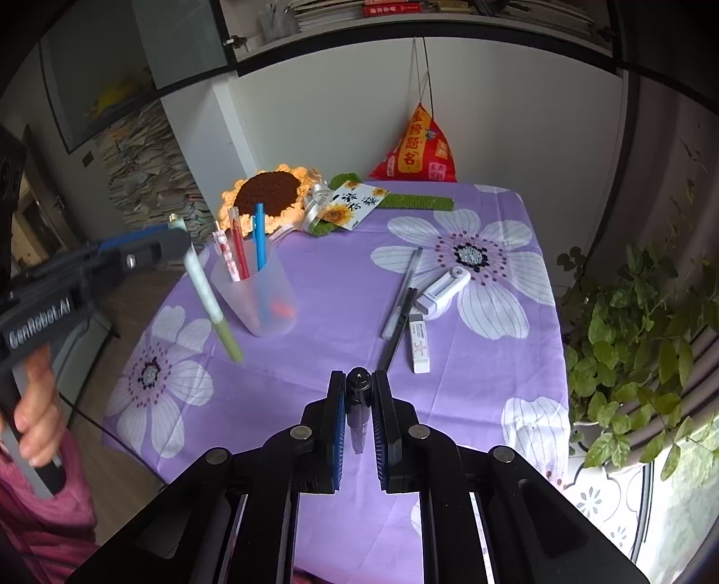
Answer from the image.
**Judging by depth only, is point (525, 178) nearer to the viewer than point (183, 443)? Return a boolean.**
False

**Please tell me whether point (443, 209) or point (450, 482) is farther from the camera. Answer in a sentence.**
Between point (450, 482) and point (443, 209), the one that lies farther from the camera is point (443, 209).

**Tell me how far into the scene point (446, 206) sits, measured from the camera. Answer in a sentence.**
Looking through the camera, point (446, 206) is about 16.3 inches away.

